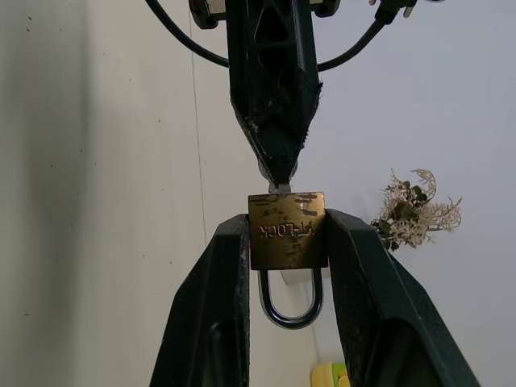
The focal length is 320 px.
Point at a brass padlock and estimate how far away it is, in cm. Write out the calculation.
Location: (287, 221)
Edges: (286, 193), (289, 268)
Size in pixels = sqrt((289 - 286)**2 + (268 - 193)**2) = 75 px
Physical size ~ 2.3 cm
Depth = focal length * physical size / size in pixels = 320 * 2.3 / 75 = 9.8 cm
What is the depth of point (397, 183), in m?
0.592
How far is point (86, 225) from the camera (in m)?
0.192
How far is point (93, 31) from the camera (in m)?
0.242
